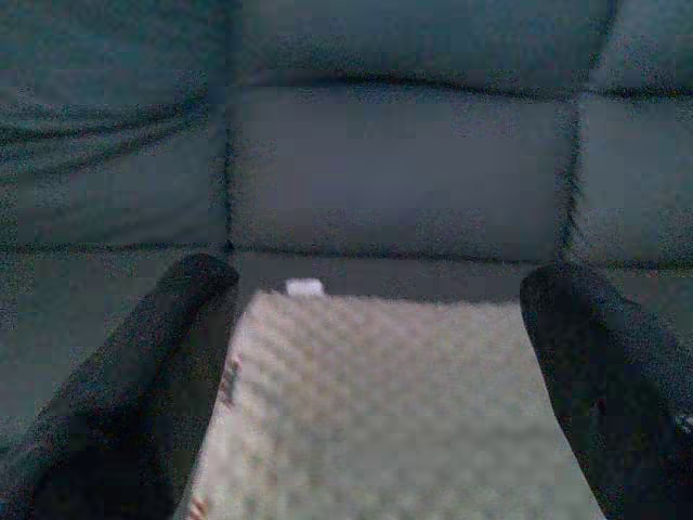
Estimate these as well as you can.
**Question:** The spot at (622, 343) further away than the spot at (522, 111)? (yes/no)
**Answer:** no

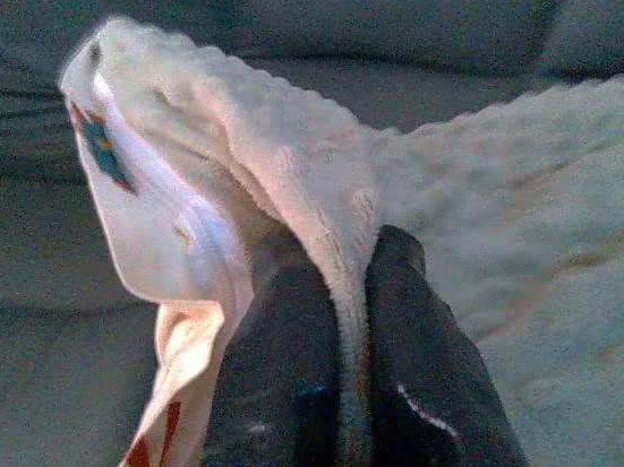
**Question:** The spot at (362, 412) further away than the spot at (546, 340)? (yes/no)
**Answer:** no

